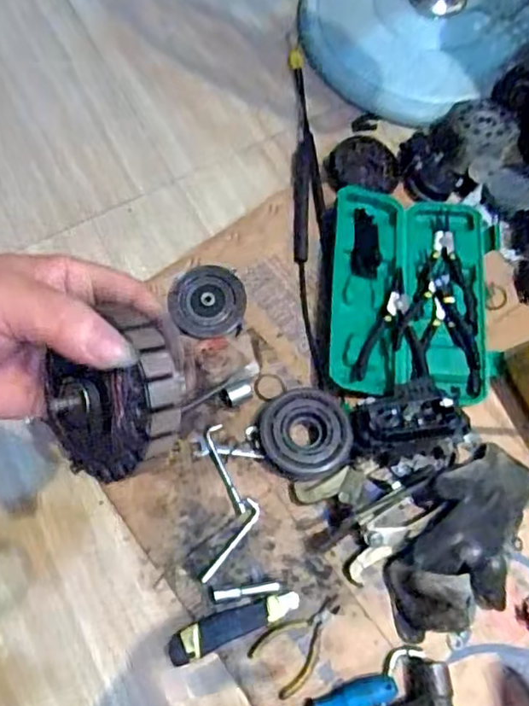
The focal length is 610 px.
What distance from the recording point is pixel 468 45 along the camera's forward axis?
3.466 ft

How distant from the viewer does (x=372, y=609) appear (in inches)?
28.87

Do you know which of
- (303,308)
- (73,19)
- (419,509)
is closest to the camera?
(419,509)

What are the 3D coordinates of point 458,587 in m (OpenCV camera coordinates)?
(0.215, 0.264, 0.701)

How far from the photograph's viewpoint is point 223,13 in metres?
1.112

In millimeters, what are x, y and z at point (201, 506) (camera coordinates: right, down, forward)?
(-80, 194, 757)

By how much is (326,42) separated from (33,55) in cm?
47.1

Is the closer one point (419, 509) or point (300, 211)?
point (419, 509)

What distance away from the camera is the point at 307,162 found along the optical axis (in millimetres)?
992

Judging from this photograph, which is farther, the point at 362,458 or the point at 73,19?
the point at 73,19

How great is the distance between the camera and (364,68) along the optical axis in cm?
103.9

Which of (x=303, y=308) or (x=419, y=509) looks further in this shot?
(x=303, y=308)

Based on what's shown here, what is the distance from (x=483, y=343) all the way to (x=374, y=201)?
0.819 ft

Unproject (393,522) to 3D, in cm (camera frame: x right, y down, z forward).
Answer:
(15.5, 20.8, 76.0)

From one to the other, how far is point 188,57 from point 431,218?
48.5 centimetres

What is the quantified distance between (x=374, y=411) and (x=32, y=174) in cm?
60.4

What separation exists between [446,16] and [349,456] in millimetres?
738

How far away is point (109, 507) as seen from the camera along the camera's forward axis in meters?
0.756

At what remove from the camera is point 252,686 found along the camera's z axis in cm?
68.5

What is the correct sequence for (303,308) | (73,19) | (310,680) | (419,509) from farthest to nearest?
(73,19), (303,308), (419,509), (310,680)

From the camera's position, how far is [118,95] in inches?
38.98

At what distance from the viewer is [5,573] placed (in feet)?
2.360

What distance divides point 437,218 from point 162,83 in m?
0.486
